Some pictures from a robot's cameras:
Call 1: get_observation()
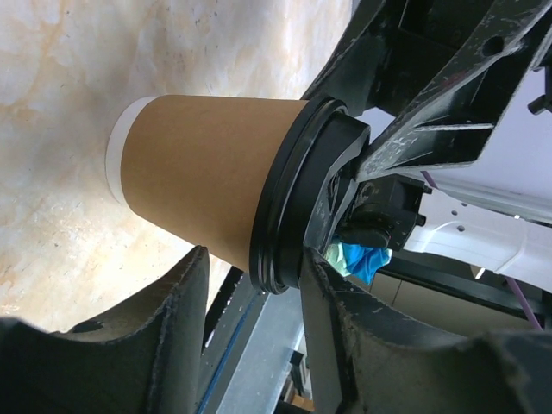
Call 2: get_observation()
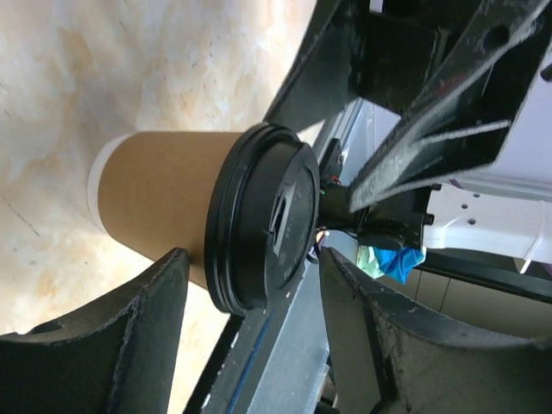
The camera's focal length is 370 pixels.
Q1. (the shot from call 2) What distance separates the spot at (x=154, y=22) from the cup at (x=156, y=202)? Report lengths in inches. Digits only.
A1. 4.5

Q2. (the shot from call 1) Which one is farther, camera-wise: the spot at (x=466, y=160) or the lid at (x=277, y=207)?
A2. spot at (x=466, y=160)

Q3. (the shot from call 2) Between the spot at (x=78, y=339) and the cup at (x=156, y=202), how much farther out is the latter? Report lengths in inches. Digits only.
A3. 3.8

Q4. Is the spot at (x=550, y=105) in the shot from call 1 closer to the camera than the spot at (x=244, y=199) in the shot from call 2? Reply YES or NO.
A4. NO

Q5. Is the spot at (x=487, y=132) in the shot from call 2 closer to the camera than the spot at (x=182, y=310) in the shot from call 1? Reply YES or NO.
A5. NO

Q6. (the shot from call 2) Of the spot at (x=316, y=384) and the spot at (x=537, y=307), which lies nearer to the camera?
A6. spot at (x=316, y=384)

